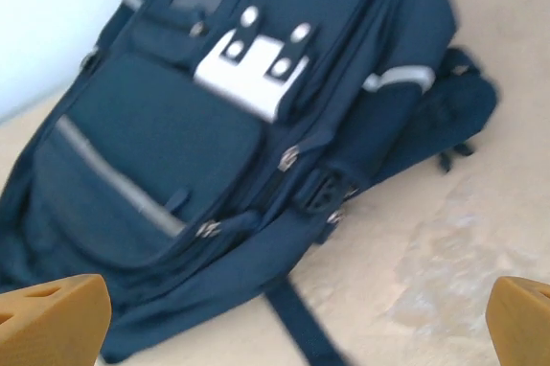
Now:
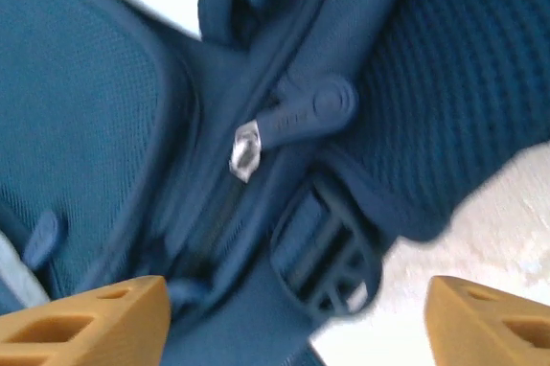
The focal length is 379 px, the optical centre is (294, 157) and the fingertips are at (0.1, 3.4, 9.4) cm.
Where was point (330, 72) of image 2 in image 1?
[325, 128]
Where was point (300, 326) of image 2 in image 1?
[305, 222]
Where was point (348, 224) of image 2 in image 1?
[329, 173]
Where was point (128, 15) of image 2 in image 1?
[241, 114]
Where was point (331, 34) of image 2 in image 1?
[326, 118]
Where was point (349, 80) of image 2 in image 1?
[332, 130]
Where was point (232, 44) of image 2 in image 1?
[286, 124]
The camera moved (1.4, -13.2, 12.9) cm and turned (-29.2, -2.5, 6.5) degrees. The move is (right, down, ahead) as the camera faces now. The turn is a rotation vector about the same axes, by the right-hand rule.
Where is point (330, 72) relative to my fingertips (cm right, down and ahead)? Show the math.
Same point in image 1: (325, 128)
Lens distortion: small
Corrected for the turn = (325, 128) rotated by (29.2, 2.5, -6.5) degrees = (333, -100)
Disparity in y = -100 − 72 = -172 px
Pixels from centre = -100 − 157 = -257 px
Depth = (focal length × move down − pixels from centre × move ahead) / disparity = (379 × (-13.2) − (-257) × 12.9) / (-172) = (-5002.8 − (-3315.3)) / (-172) = -1687.5 / (-172) = 9.8 cm
Right of the camera = (x − centre x) × depth / focal length = (330 − 294) × 9.8 / 379 = 0.9 cm
Down from the camera = (y − centre y) × depth / focal length = (72 − 157) × 9.8 / 379 = -2.2 cm
Offset = (right, down, depth) − fingertips = (0.9, -2.2, 9.8) − (0.1, 3.4, 9.4) = (0.8, -5.6, 0.4) cm
Is that point where the fingertips would close? no
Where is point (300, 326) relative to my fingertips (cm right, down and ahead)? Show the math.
Same point in image 1: (305, 222)
Lens distortion: small
Corrected for the turn = (305, 222) rotated by (29.2, 2.5, -6.5) degrees = (319, 21)
Disparity in y = 21 − 326 = -305 px
Pixels from centre = 21 − 157 = -136 px
Depth = (focal length × move down − pixels from centre × move ahead) / disparity = (379 × (-13.2) − (-136) × 12.9) / (-305) = (-5002.8 − (-1754.4)) / (-305) = -3248.4 / (-305) = 10.7 cm
Right of the camera = (x − centre x) × depth / focal length = (300 − 294) × 10.7 / 379 = 0.2 cm
Down from the camera = (y − centre y) × depth / focal length = (326 − 157) × 10.7 / 379 = 4.8 cm
Offset = (right, down, depth) − fingertips = (0.2, 4.8, 10.7) − (0.1, 3.4, 9.4) = (0.1, 1.4, 1.3) cm
Is that point where the fingertips would close? no
